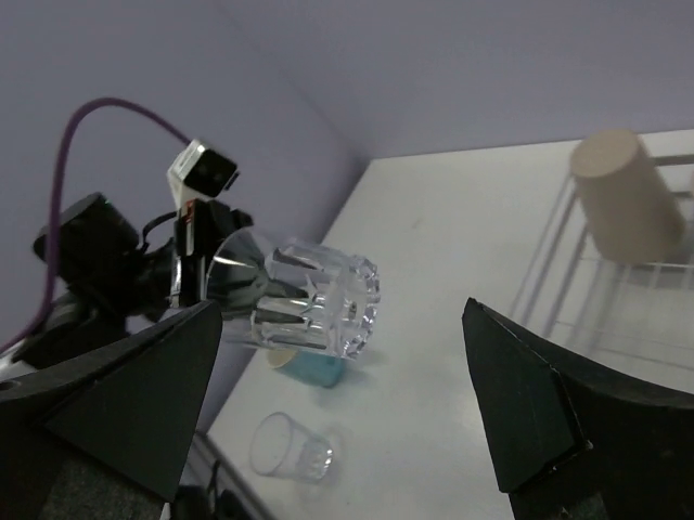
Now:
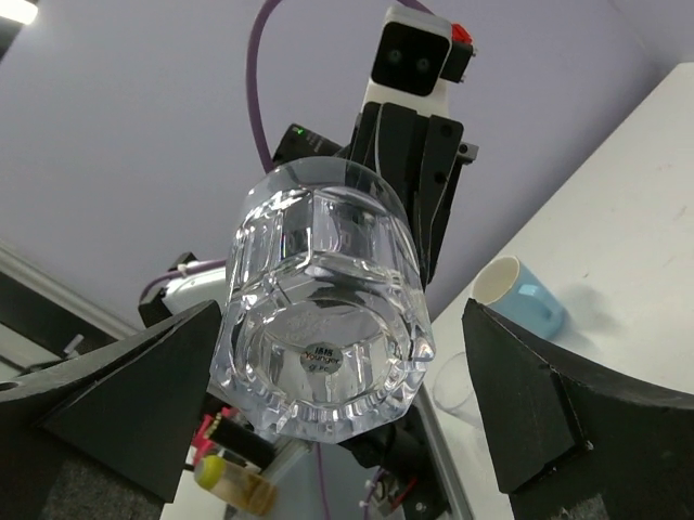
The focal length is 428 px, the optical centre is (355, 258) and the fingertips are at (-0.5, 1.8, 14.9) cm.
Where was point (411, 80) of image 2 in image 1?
[208, 186]
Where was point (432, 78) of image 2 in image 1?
[220, 186]
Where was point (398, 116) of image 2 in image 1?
[222, 209]
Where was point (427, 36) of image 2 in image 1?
[225, 161]
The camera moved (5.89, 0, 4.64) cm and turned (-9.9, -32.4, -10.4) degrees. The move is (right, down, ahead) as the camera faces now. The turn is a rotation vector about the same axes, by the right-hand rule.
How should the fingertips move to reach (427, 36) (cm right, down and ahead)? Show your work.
Same point in image 1: (225, 161)
Lens distortion: small
Without the rotation = (225, 161) rotated by (9.9, 32.4, 10.4) degrees = (501, 77)
Disparity in x = 501 - 427 = 74 px
Pixels from centre = 501 - 355 = 146 px
Depth = (focal length · move right - pixels from centre · move ahead) / disparity = (428 · 5.89 - 146 · 4.64) / 74 = (2520.92 - 677.44) / 74 = 1843.48 / 74 = 24.9 cm
Right of the camera ≈ 4.2 cm
Down from the camera ≈ -13.1 cm
Offset = (right, down, depth) - fingertips = (4.2, -13.1, 24.9) - (-0.5, 1.8, 14.9) = (4.7, -14.9, 10.0) cm
Between the fingers? no
